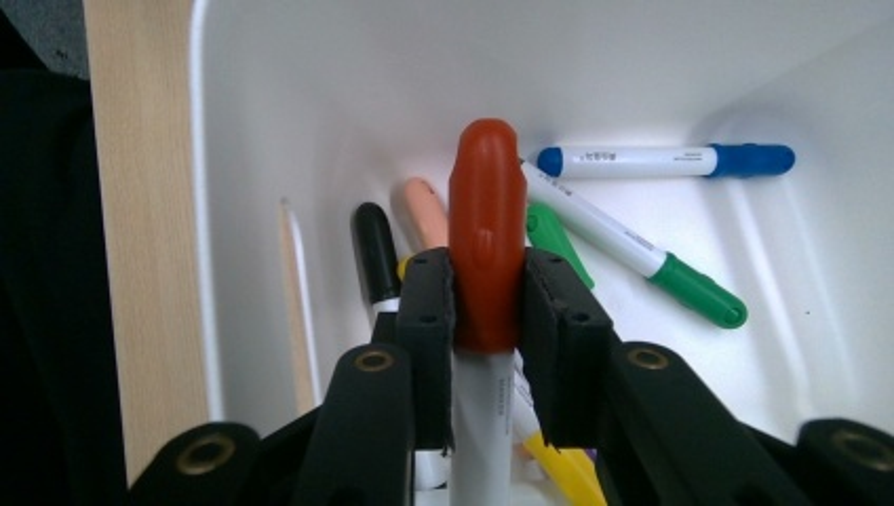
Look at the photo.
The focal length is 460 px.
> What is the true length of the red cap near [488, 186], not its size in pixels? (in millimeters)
I'd put the red cap near [488, 186] at 48 mm.
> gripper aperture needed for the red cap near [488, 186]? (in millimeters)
About 15 mm across.
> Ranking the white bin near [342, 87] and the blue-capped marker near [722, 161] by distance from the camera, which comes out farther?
The more distant is the blue-capped marker.
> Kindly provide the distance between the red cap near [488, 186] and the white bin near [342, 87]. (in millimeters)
About 80 mm.
